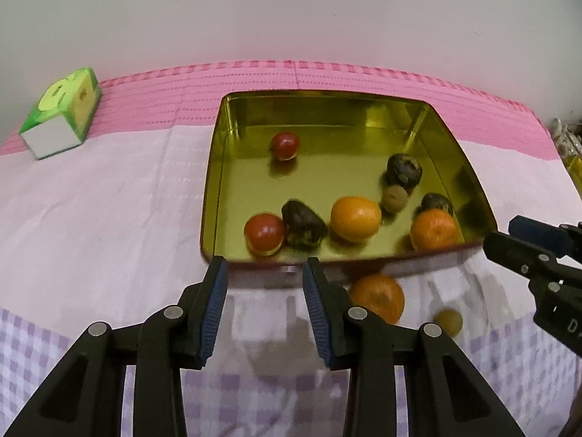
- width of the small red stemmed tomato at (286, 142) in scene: 25 millimetres.
